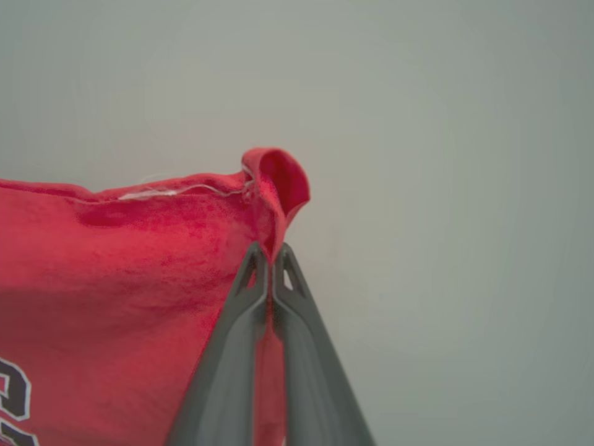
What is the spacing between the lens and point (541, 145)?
0.877ft

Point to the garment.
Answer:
(50, 272)

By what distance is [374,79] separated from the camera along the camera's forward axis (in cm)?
26.6

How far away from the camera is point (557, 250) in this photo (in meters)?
0.29

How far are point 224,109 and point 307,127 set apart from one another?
0.08 meters

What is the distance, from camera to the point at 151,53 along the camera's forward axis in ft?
0.87

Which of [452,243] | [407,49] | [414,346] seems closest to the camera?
[407,49]

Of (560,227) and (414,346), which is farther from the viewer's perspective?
(414,346)

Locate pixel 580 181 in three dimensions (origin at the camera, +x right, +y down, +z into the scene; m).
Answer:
(0.233, -0.034, 0.271)

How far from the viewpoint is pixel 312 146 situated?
281 millimetres

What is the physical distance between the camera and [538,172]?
0.27 metres

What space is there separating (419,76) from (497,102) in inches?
2.57

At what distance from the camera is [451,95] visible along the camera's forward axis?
0.27m

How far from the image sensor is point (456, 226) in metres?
0.29

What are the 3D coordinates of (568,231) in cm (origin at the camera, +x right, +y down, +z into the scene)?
(23.1, 0.7, 28.1)

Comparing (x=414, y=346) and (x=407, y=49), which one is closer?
(x=407, y=49)

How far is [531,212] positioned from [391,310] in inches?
5.84

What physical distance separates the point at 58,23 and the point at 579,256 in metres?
0.52
